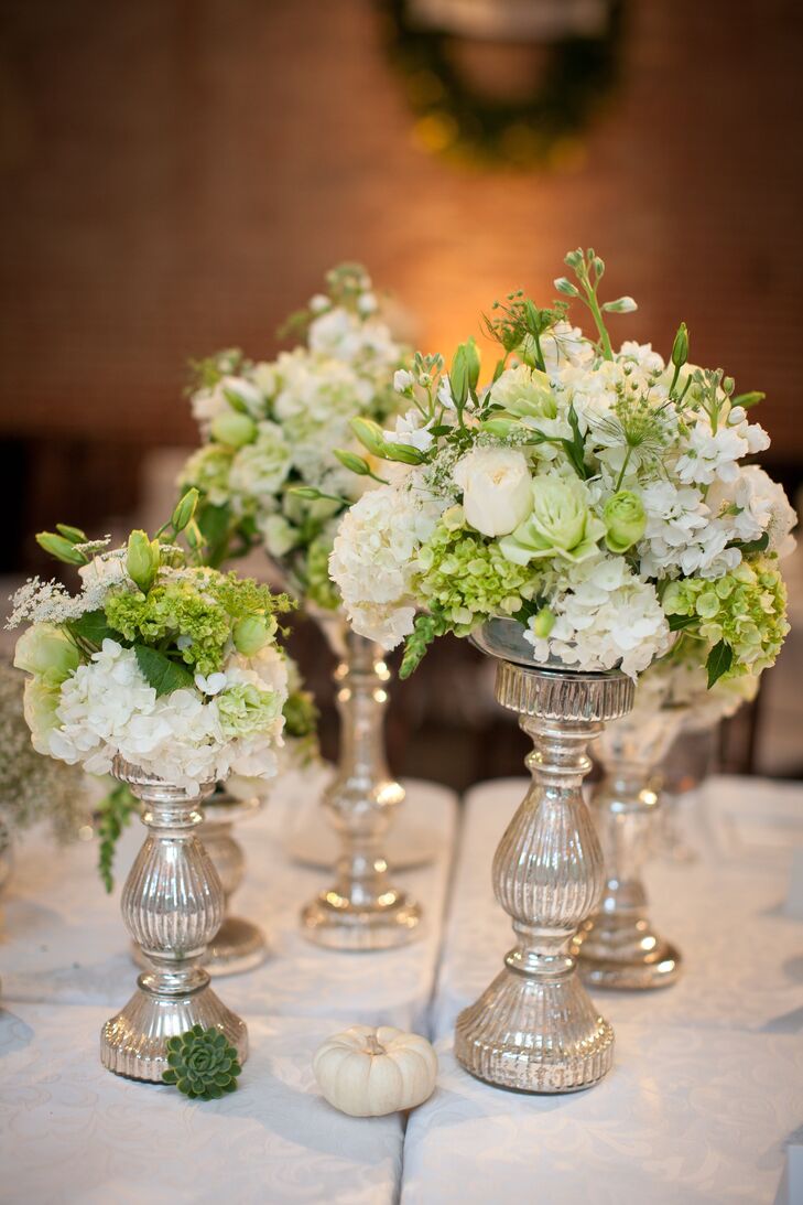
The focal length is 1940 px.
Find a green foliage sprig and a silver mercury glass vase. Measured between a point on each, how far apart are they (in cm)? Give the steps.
Green foliage sprig: at (112, 829), depth: about 132.2 cm
Silver mercury glass vase: at (545, 883), depth: about 115.7 cm
Offset in the image plane: about 28.3 cm
Depth offset = 132.2 - 115.7 = 16.5 cm
Total distance = sqrt(offset in the image plane^2 + depth offset^2) = sqrt(28.3^2 + 16.5^2) = 32.8 cm
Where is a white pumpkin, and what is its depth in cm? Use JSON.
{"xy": [376, 1071], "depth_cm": 110.4}
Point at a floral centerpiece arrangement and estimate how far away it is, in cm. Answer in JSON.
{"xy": [295, 529], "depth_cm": 137.0}
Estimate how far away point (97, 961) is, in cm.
130.0
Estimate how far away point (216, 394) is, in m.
1.387
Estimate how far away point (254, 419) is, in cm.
137.9
